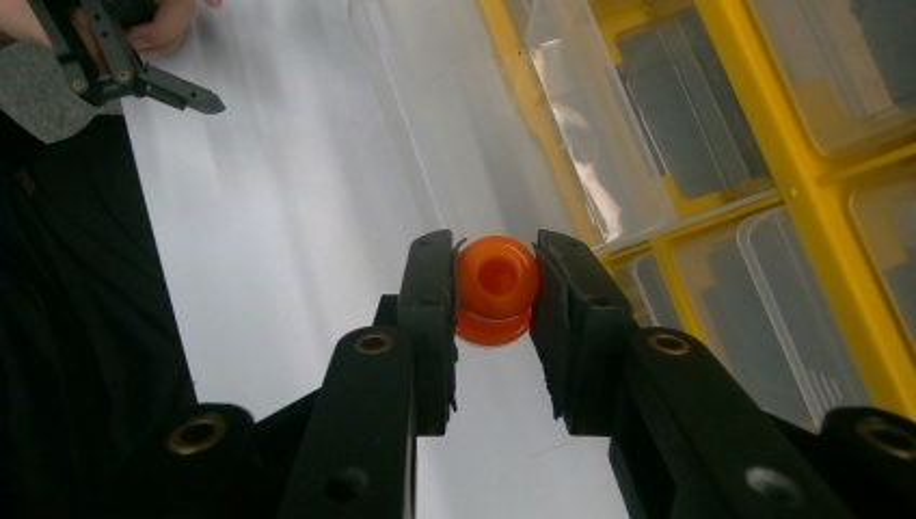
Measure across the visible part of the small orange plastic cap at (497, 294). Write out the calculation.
Real size: about 2.4 cm
Edges: (496, 345), (500, 237)
Apparent size = sqrt((500 - 496)^2 + (345 - 237)^2) = 108 px
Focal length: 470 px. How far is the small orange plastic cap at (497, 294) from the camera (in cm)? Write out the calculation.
Depth = focal length * real size / apparent size = 470 * 2.4 / 108 = 10.4 cm
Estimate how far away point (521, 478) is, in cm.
33.4
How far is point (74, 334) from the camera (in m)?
0.381
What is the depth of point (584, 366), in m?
0.080
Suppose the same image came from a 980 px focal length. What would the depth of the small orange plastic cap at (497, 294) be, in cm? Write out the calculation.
Depth = focal length * real size / apparent size = 980 * 2.4 / 108 = 21.8 cm
